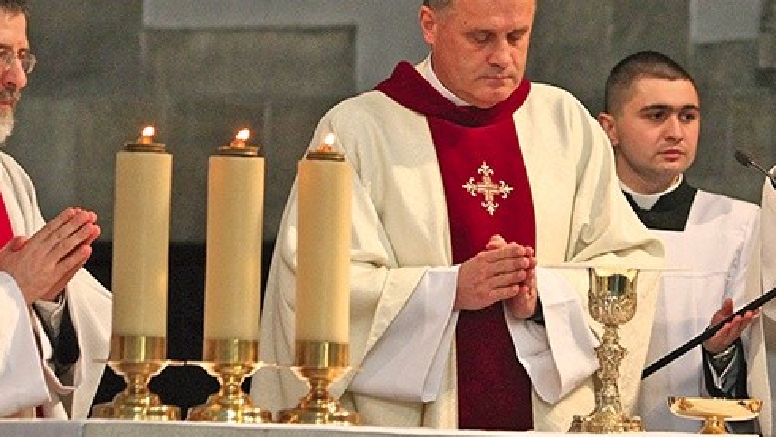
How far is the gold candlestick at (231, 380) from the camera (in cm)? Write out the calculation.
Edges: (227, 338), (227, 423)
True size ≈ 15.8 cm
Size in the image = 423 - 338 = 85 px
Focal length ≈ 4630 px
Depth = focal length × true size / size in the image = 4630 × 15.8 / 85 = 860.6 cm
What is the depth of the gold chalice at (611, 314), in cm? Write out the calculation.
Edges: (613, 271), (605, 433)
True size ≈ 34.6 cm
Size in the image = √((613 - 605)² + (433 - 271)²) = 162 px
Depth = focal length × true size / size in the image = 4630 × 34.6 / 162 = 988.9 cm
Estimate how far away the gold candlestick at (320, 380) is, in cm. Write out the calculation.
Edges: (317, 341), (317, 425)
True size ≈ 15.6 cm
Size in the image = 425 - 341 = 84 px
Depth = focal length × true size / size in the image = 4630 × 15.6 / 84 = 859.9 cm
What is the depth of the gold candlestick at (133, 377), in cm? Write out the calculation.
Edges: (91, 414), (179, 414)
True size ≈ 16.4 cm
Size in the image = 179 - 91 = 88 px
Depth = focal length × true size / size in the image = 4630 × 16.4 / 88 = 862.9 cm
